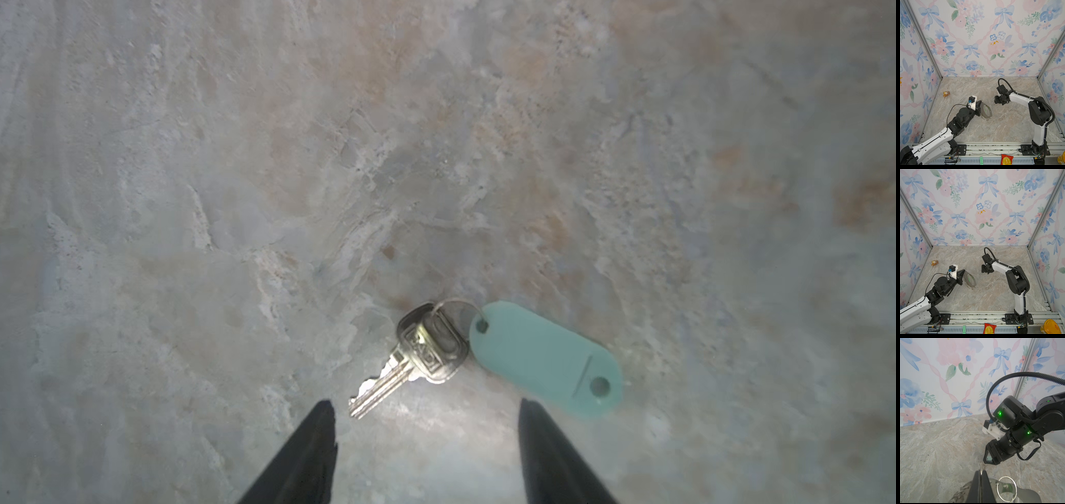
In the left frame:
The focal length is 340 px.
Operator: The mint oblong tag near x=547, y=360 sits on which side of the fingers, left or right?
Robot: right
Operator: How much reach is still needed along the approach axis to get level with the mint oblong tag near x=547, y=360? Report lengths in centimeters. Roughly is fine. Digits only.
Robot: 2
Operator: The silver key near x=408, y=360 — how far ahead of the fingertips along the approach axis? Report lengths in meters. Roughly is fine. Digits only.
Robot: 0.03
